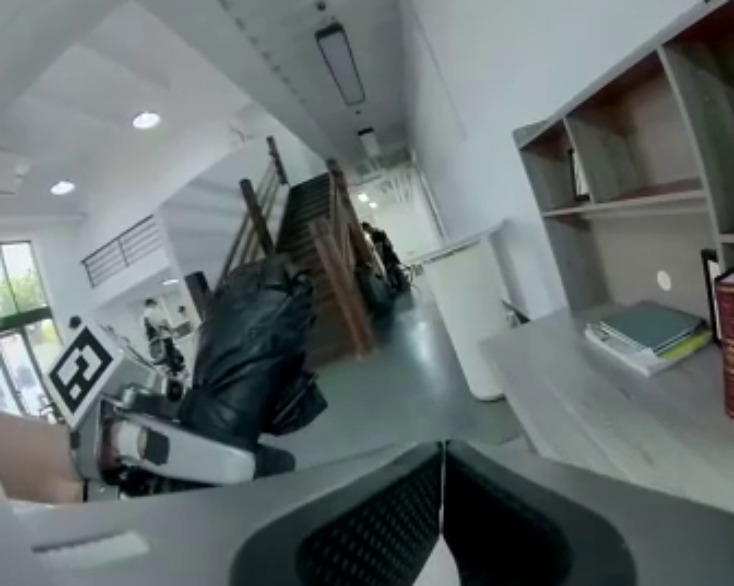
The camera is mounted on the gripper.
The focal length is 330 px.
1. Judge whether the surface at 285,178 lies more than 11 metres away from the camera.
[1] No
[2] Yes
[1] No
